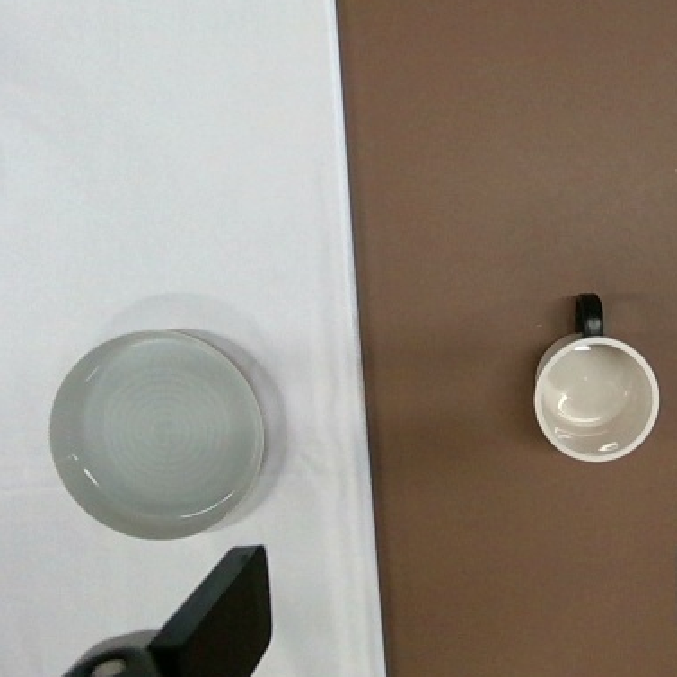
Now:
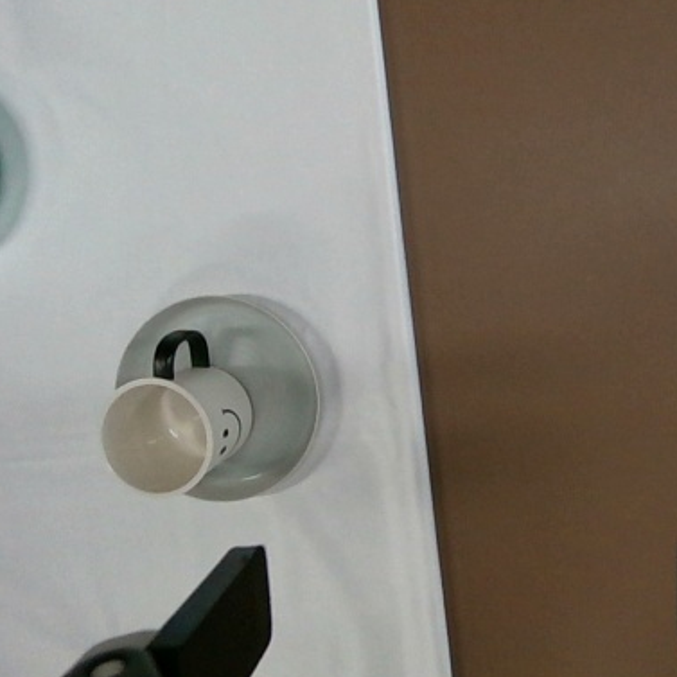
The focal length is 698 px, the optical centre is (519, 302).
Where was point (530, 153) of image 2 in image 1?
[485, 199]
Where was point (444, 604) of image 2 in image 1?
[384, 645]
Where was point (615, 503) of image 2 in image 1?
[557, 547]
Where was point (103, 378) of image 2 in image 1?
[37, 410]
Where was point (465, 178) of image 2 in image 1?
[420, 221]
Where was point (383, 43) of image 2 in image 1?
[342, 84]
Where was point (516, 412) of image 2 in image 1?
[462, 454]
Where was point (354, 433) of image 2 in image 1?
[298, 472]
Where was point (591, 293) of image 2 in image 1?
[541, 339]
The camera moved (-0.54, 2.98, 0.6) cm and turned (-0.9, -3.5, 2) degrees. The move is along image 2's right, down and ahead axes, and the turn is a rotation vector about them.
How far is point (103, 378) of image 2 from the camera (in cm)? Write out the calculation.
In image 1: (37, 410)
Lens distortion: too large to triangulate
Depth ≈ 63.0 cm
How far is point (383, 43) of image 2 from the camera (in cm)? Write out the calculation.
In image 1: (342, 84)
Lens distortion: small
Corrected for the turn = (342, 84) rotated by (0.9, 3.5, -2) degrees = (378, 81)
Shift in y = 81 − 43 = 38 px
Pixels from centre = 81 − 302 = -221 px
Depth = (focal length × move down − pixels from centre × move ahead) / shift = (698 × 2.98 − (-221) × 0.6) / 38 = (2080.04 − (-132.6)) / 38 = 2212.64 / 38 = 58.2 cm
